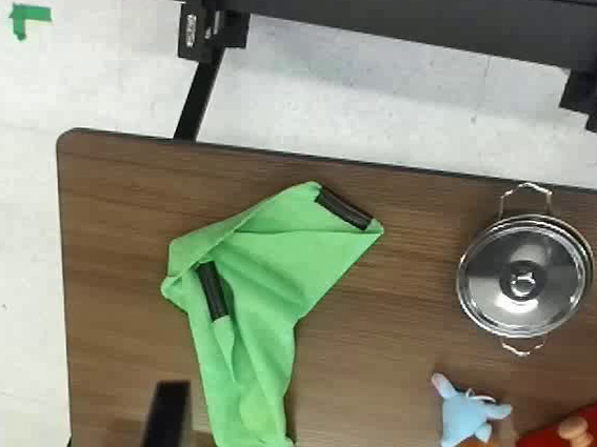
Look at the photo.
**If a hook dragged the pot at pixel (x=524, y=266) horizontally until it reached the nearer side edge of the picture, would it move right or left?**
right

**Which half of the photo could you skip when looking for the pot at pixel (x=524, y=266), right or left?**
left

